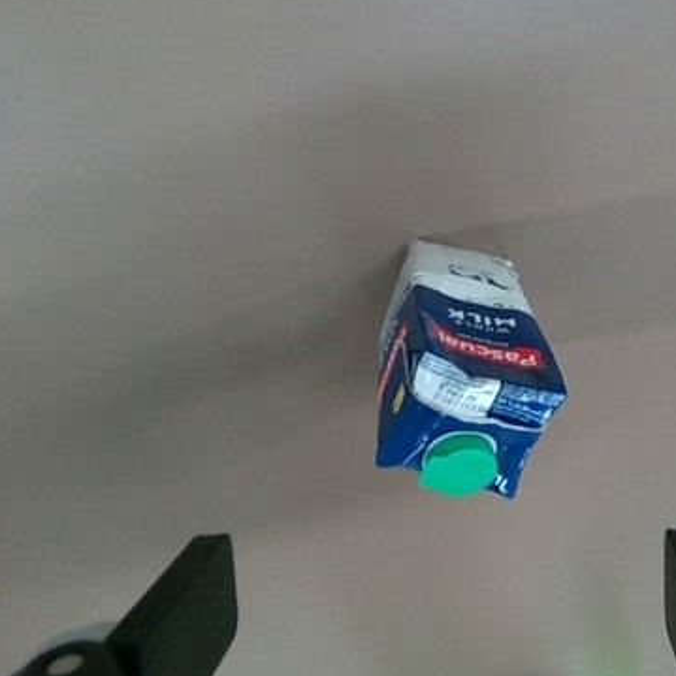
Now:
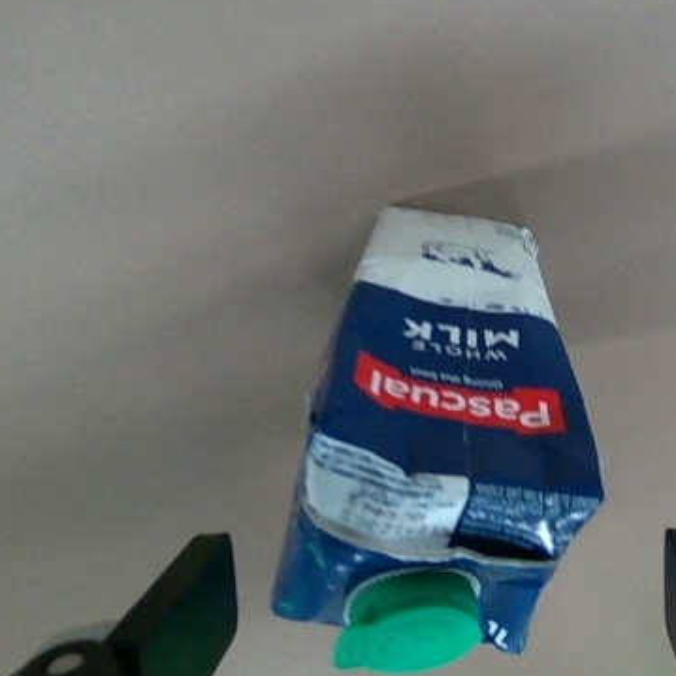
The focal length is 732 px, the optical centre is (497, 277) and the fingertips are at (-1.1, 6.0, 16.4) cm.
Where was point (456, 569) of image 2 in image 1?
[486, 435]
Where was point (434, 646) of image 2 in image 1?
[472, 477]
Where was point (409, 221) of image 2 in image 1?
[434, 250]
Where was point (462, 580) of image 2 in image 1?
[488, 442]
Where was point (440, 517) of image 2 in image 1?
[483, 400]
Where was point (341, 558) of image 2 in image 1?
[430, 420]
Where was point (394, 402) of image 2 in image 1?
[452, 347]
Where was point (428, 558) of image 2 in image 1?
[476, 421]
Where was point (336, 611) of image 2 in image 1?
[419, 456]
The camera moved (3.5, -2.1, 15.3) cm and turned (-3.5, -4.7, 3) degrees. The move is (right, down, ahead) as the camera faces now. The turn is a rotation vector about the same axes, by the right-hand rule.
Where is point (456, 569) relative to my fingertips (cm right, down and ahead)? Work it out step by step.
Same point in image 1: (486, 435)
Lens distortion: small
Without the rotation = (486, 435) rotated by (3.5, 4.7, -3) degrees = (553, 388)
Disparity in y = 388 - 569 = -181 px
Pixels from centre = 388 - 277 = 111 px
Depth = (focal length × move down - pixels from centre × move ahead) / disparity = (732 × (-2.1) - 111 × 15.3) / (-181) = (-1537.2 - 1698.3) / (-181) = -3235.5 / (-181) = 17.9 cm
Right of the camera = (x - centre x) × depth / focal length = (456 - 497) × 17.9 / 732 = -1.0 cm
Down from the camera = (y - centre y) × depth / focal length = (569 - 277) × 17.9 / 732 = 7.1 cm
From the fingertips = (right, down, depth) - fingertips = (-1.0, 7.1, 17.9) - (-1.1, 6.0, 16.4) = (0.1, 1.1, 1.5) cm
Between the fingers? maybe
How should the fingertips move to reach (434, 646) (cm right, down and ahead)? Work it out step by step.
Same point in image 1: (472, 477)
Lens distortion: small
Without the rotation = (472, 477) rotated by (3.5, 4.7, -3) degrees = (541, 429)
Disparity in y = 429 - 646 = -217 px
Pixels from centre = 429 - 277 = 152 px
Depth = (focal length × move down - pixels from centre × move ahead) / disparity = (732 × (-2.1) - 152 × 15.3) / (-217) = (-1537.2 - 2325.6) / (-217) = -3862.8 / (-217) = 17.8 cm
Right of the camera = (x - centre x) × depth / focal length = (434 - 497) × 17.8 / 732 = -1.5 cm
Down from the camera = (y - centre y) × depth / focal length = (646 - 277) × 17.8 / 732 = 9.0 cm
From the fingertips = (right, down, depth) - fingertips = (-1.5, 9.0, 17.8) - (-1.1, 6.0, 16.4) = (-0.4, 3.0, 1.4) cm
Between the fingers? no
